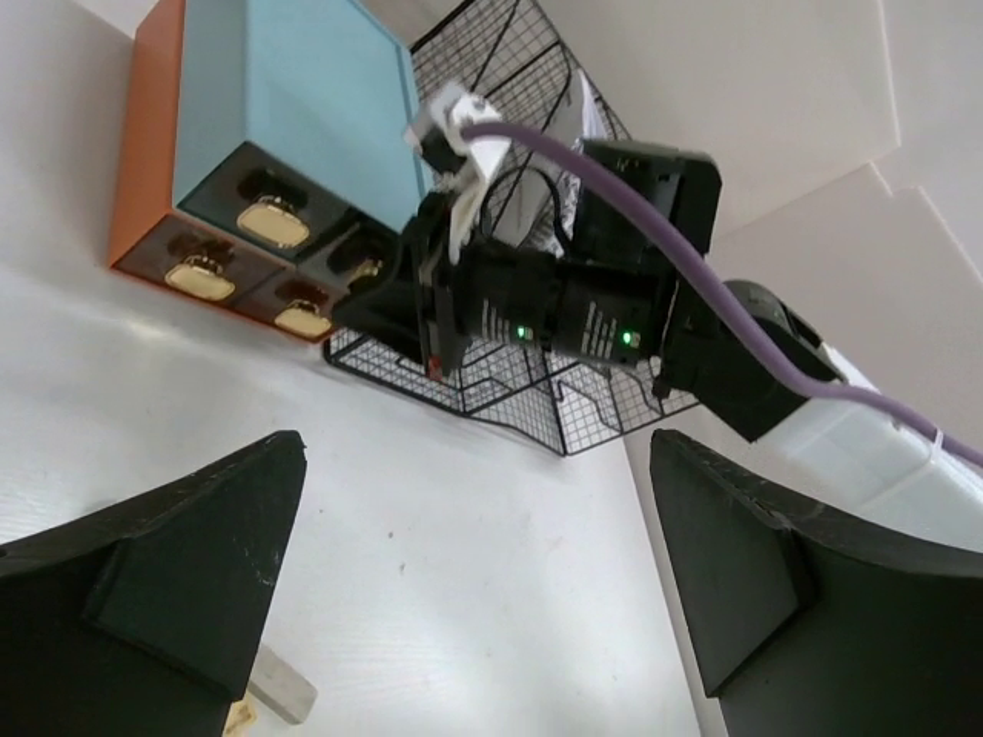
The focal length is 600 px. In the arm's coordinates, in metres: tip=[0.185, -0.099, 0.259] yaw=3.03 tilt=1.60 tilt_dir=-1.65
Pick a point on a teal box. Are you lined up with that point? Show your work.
Teal box: pixel (298, 88)
Where the gripper would land, going straight down: (28, 647)
Gap right in the picture ≈ -0.043 m, ignoring height (the point only appears right of the landing spot because of the viewpoint)
Gap up in the picture ≈ 0.281 m
Picture right, in the arm's axes = (cos(yaw), sin(yaw)) = (cos(3.03), sin(3.03)) = (-0.994, 0.111)
Picture up, in the arm's axes = (-sin(yaw), cos(yaw)) = (-0.111, -0.994)
Move = gap right · picture right + gap up · picture up = -0.043 · (-0.994, 0.111) + 0.281 · (-0.111, -0.994) = (0.012, -0.284) m
Goal = tip + move = (0.185, -0.099) + (0.012, -0.284) = (0.197, -0.383) m
Distance to move = √(0.012² + (-0.284)²) = 0.284 m
Lined up (within 0.02 m)? 0.284 ≥ 0.02, so no
